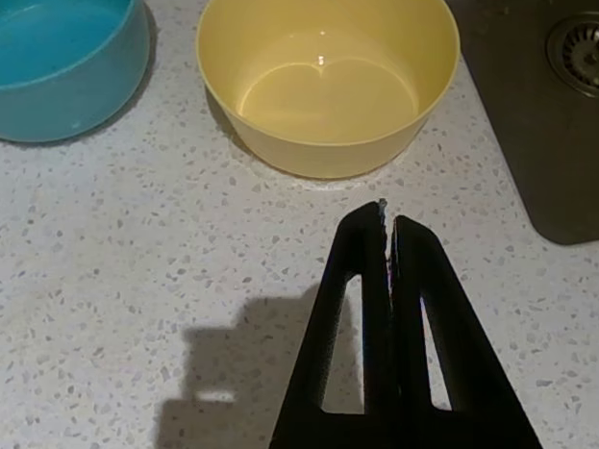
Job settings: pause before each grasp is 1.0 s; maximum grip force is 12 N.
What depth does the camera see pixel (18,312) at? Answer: 0.288 m
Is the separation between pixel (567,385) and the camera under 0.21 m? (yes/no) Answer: No
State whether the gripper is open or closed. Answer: The gripper looks closed, with its fingertips together or nearly so.
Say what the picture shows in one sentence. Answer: A black gripper is held over a speckled counter with a yellow bowl, a blue bowl and the edge of a sink in view.
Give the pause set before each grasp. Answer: 1.0 s
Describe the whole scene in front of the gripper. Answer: A yellow bowl and a blue bowl, which is partly out of view, sit on a pale speckled countertop. Part of a dark sink with a drain shows at the upper right. The black gripper reaches in from the bottom and a shadow falls on the counter beside it.
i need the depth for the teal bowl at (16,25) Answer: 0.362 m
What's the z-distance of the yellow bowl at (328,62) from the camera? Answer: 0.350 m
